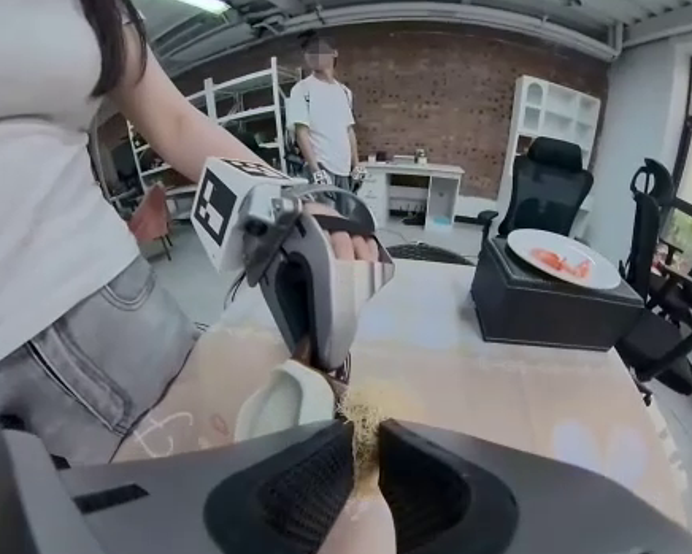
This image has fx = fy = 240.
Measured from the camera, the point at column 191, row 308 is 168.3 cm away.
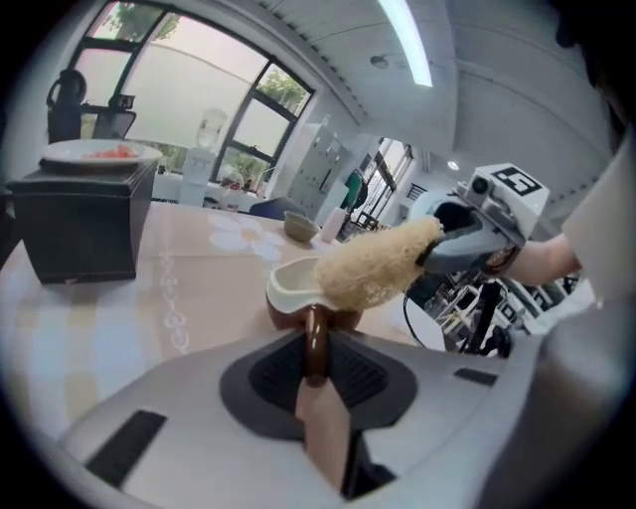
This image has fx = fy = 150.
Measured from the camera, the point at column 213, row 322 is 12.0 cm away.
